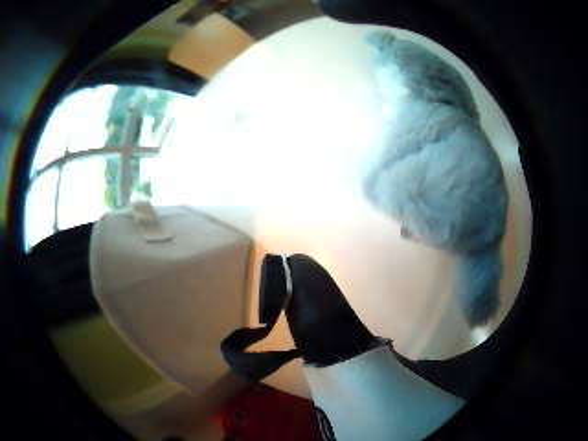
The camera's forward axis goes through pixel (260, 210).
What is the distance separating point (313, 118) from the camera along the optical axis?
157 millimetres

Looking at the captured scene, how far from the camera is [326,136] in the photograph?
5.86 inches

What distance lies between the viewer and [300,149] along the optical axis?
0.17 m

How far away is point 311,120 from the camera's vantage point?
15.8cm

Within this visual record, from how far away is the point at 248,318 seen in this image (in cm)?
22.5

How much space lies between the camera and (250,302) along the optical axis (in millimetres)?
221

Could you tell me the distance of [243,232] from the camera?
8.95 inches
